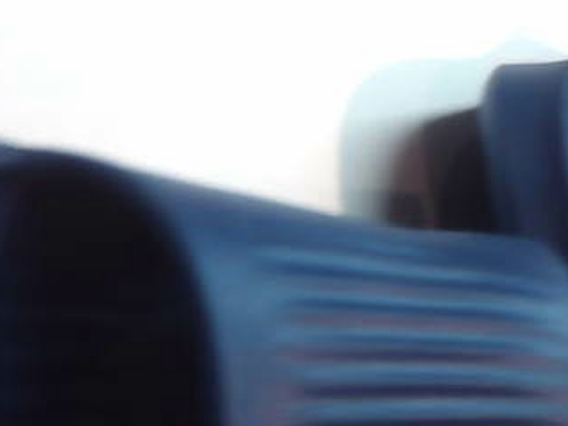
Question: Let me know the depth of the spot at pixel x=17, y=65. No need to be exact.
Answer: It's roughly 16 centimetres from the lens.

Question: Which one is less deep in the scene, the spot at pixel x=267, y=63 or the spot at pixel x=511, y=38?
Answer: Closer: the spot at pixel x=267, y=63

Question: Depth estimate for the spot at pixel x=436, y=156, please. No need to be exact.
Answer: 27 centimetres or so.

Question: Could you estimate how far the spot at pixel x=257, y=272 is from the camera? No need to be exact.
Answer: 12 centimetres.

